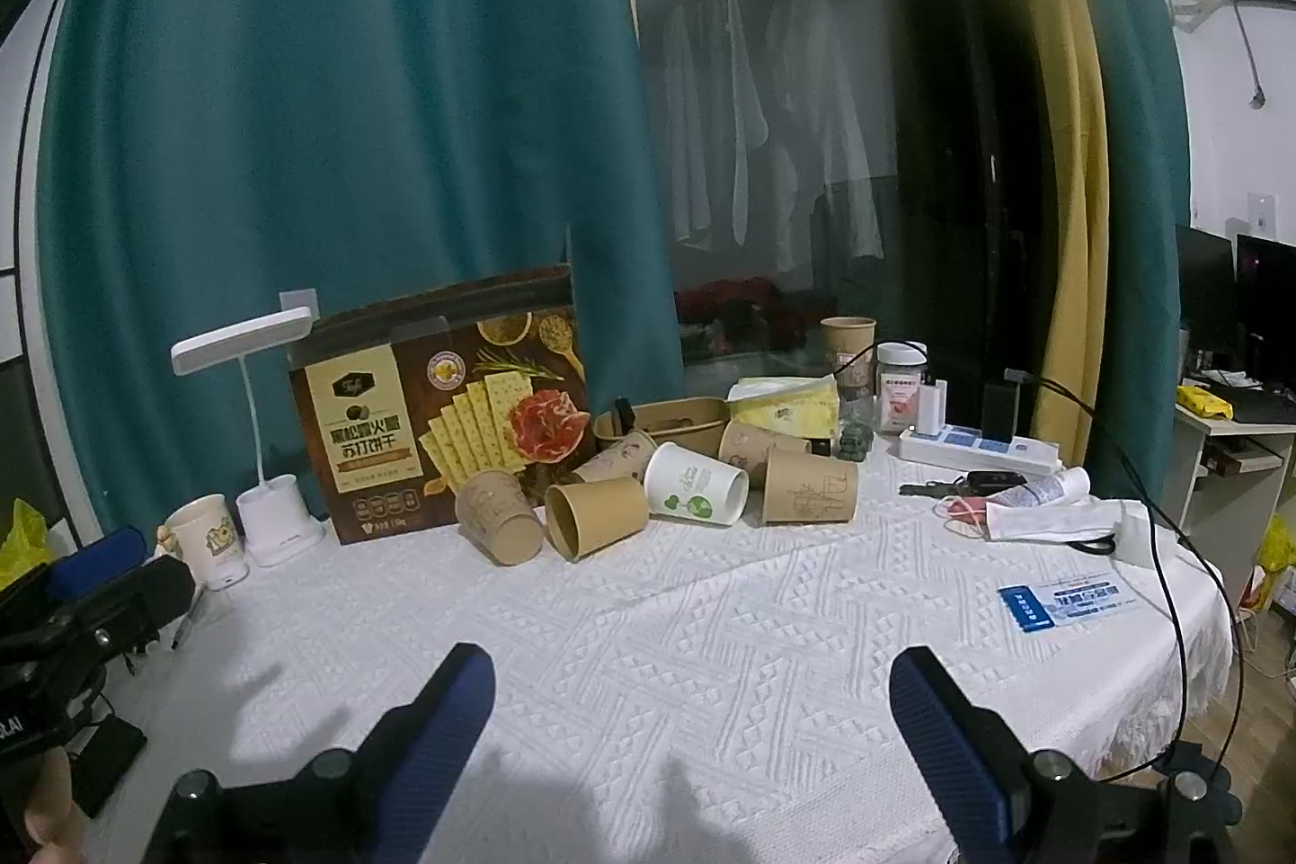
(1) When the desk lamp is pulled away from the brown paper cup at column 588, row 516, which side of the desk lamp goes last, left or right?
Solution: right
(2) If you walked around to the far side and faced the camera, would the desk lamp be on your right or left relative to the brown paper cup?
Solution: right
